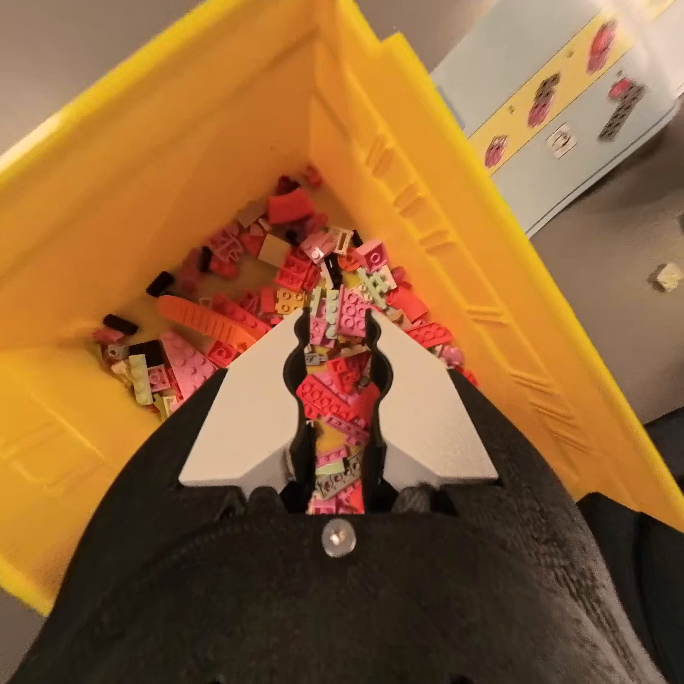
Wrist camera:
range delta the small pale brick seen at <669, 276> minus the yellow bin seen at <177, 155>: 11.8 cm
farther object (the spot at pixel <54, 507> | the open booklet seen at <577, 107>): the open booklet seen at <577, 107>
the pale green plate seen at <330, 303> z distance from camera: 18.8 cm
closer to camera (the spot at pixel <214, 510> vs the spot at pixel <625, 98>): the spot at pixel <214, 510>
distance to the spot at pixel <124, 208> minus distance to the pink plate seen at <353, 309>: -7.2 cm
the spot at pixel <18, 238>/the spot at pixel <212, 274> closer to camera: the spot at pixel <18, 238>
